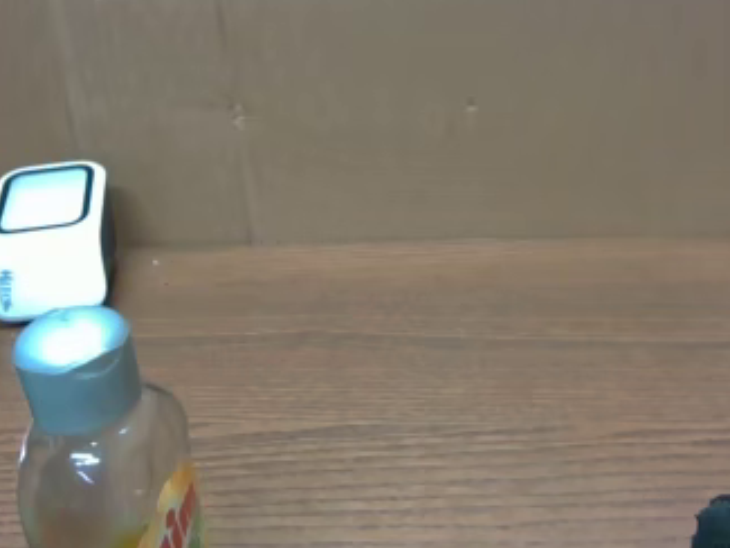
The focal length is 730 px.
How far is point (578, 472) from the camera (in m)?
0.365
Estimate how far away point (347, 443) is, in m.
0.400
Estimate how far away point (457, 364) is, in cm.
46.1
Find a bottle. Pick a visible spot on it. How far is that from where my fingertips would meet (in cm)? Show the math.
Where the fingertips would meet: pixel (344, 529), depth ≈ 9.5 cm
Bottle: pixel (111, 510), depth ≈ 20.2 cm
Forward = object depth - fingertip depth = 20.2 - 9.5 = 10.7 cm
Right of the fingertips ≈ -6.5 cm
Down from the fingertips ≈ 3.5 cm
Straight-line distance = sqrt(forward^2 + right^2 + down^2) = sqrt(10.7^2 + (-6.5)^2 + 3.5^2) = 13.0 cm
